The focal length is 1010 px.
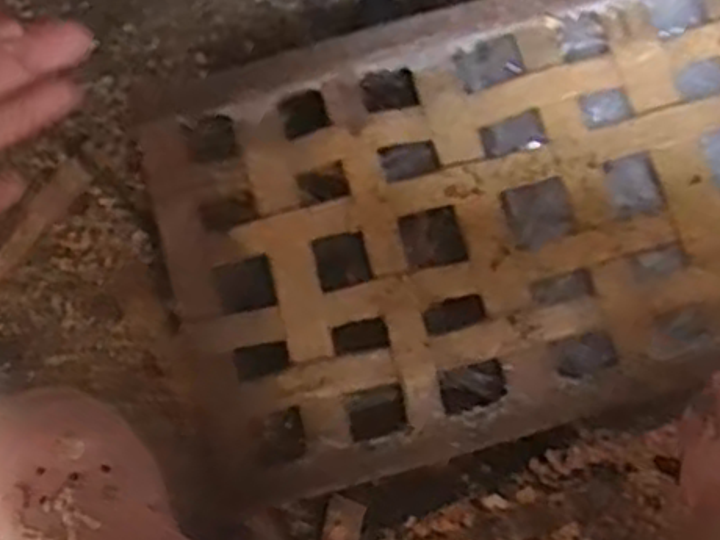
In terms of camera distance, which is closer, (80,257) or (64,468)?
(64,468)

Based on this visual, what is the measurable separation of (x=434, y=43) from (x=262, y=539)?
396 millimetres

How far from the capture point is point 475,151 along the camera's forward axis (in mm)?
776

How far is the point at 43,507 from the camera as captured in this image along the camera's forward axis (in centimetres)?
65.1

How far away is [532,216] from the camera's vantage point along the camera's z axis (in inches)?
29.49

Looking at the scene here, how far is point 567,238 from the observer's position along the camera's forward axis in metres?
0.741

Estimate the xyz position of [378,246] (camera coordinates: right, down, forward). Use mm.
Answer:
(14, -17, 757)

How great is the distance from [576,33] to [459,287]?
0.725 ft

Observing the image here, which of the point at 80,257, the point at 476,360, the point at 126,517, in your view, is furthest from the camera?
the point at 80,257

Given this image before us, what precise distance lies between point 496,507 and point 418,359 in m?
0.121

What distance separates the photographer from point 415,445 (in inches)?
27.94

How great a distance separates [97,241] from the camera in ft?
2.642

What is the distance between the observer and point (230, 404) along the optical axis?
74.0cm

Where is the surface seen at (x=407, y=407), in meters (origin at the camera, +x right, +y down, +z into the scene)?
(0.034, 0.099, 0.717)

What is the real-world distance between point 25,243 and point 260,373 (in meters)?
0.220

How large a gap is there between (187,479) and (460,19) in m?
0.406

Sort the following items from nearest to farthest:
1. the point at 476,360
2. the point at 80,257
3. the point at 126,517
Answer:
the point at 126,517
the point at 476,360
the point at 80,257

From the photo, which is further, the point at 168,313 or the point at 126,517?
the point at 168,313

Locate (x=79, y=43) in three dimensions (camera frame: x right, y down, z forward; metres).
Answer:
(-0.100, -0.080, 0.382)

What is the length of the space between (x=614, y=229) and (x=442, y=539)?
0.851 feet

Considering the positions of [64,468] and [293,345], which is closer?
[64,468]

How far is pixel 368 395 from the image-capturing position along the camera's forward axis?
733 mm

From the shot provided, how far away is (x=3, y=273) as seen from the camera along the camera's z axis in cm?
80.1
